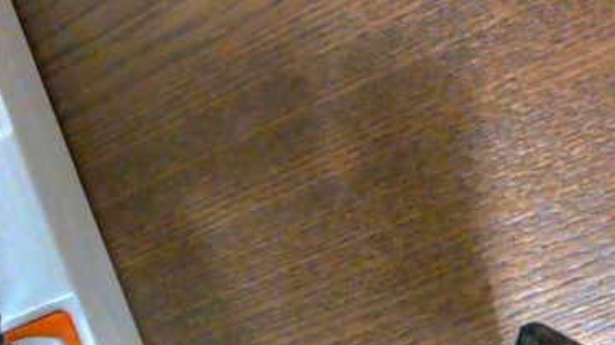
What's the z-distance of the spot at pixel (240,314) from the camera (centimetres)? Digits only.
11.9
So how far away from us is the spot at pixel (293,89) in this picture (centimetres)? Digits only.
11.7
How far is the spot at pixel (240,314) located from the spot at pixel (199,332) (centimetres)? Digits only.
1.1
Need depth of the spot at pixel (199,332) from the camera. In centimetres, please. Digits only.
12.0
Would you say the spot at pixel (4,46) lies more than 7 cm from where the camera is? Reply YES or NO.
YES.
